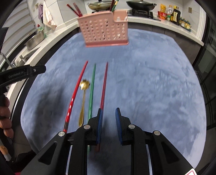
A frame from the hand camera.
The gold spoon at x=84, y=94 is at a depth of 21 centimeters.
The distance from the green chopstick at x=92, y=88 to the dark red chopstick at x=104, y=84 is 3 centimeters.
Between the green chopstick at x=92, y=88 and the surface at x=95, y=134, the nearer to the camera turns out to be the surface at x=95, y=134.
